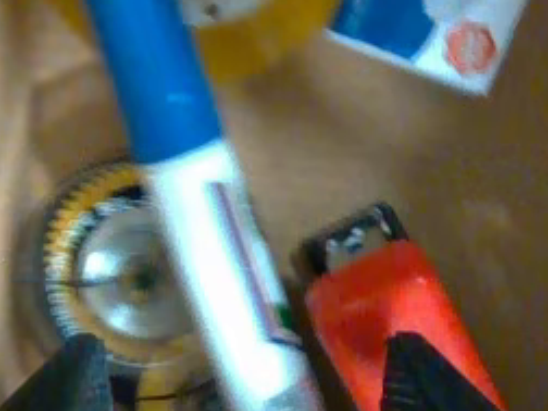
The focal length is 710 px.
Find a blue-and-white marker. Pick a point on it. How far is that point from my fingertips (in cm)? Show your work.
Where the fingertips would meet: at (246, 369), depth ≈ 9.5 cm
Blue-and-white marker: at (220, 257), depth ≈ 11.3 cm
Forward = object depth - fingertip depth = 11.3 - 9.5 = 1.8 cm
Right of the fingertips ≈ -0.4 cm
Down from the fingertips ≈ -1.2 cm
Distance = sqrt(forward^2 + right^2 + down^2) = sqrt(1.8^2 + (-0.4)^2 + (-1.2)^2) = 2.2 cm
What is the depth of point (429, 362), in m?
0.08
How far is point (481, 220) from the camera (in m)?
0.14
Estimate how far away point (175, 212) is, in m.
0.11
